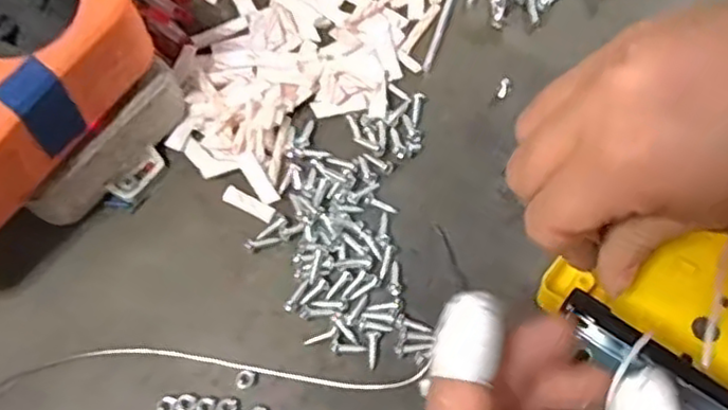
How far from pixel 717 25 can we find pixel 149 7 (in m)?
0.234

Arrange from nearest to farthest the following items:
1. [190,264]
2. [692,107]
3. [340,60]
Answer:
[692,107]
[190,264]
[340,60]

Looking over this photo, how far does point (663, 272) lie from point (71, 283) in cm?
22.9

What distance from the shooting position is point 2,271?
11.04 inches

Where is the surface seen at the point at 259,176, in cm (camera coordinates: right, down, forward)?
(-4.1, -1.1, 28.9)

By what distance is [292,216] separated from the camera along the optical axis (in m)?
0.283

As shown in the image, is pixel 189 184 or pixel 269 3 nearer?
pixel 189 184

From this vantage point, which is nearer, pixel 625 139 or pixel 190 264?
pixel 625 139

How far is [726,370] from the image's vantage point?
9.90 inches

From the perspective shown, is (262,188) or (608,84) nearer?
(608,84)

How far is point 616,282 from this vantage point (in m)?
0.239

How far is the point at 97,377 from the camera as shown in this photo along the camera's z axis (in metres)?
0.260

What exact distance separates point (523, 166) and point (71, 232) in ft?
0.589

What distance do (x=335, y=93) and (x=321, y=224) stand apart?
58 mm

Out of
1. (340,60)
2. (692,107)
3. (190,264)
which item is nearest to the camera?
(692,107)

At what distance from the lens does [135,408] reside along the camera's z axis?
0.836 ft

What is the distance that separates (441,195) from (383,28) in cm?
8.0

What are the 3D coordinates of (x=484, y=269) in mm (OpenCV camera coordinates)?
(47, 26, 274)

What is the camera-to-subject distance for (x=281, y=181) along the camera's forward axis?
29.1 cm

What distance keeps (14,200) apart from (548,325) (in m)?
0.182

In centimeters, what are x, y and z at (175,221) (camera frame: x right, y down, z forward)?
(-7.5, 0.8, 28.7)

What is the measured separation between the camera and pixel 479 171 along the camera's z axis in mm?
292

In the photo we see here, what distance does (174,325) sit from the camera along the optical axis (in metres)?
0.268
